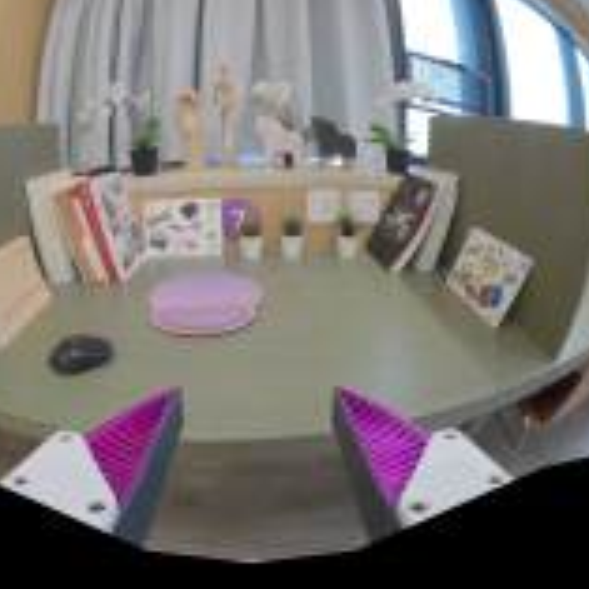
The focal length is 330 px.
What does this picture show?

A two-fingered gripper faces a greenish desk with a computer mouse, a purple mouse pad, books, small potted plants and decorations along the back.

Measure the straight-line distance from pixel x=429, y=512 to the green table @ x=283, y=392.

0.368m

How far is pixel x=429, y=512 from me, looking through this camera?

0.065m

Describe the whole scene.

A grayish-green desk holds a dark computer mouse and a purple mouse pad, with books leaning at both sides and small potted plants and sticker-like picture cards towards the back. On a ledge behind it are white flowers in dark pots, a wooden hand, a wooden mannequin and two horse-shaped figures, one pink and one black. Behind the ledge are gray curtains and a window, and two gripper fingers with magenta ridged insides reach in from the bottom.

